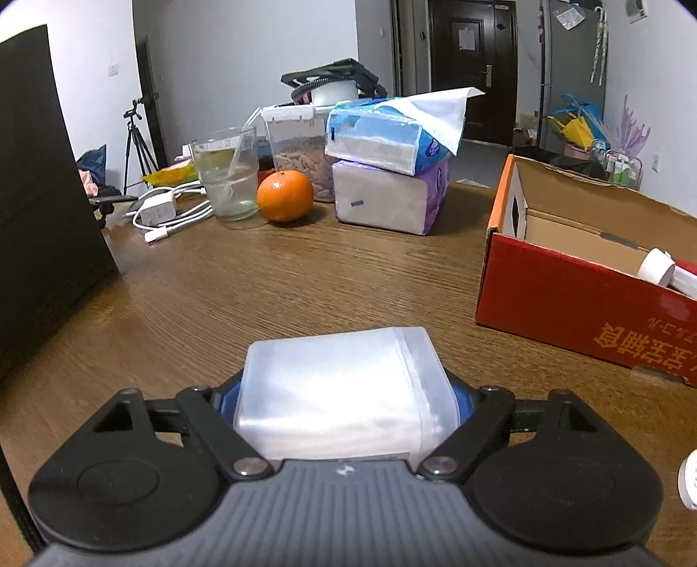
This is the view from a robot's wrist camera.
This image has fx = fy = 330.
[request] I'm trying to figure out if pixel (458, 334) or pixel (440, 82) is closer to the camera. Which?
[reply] Pixel (458, 334)
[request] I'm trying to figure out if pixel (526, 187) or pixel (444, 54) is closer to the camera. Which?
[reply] Pixel (526, 187)
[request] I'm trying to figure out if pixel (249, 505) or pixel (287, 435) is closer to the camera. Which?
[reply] Pixel (249, 505)
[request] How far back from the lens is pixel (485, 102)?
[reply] Approximately 341.7 centimeters
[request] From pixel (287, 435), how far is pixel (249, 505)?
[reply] Approximately 4.3 centimeters
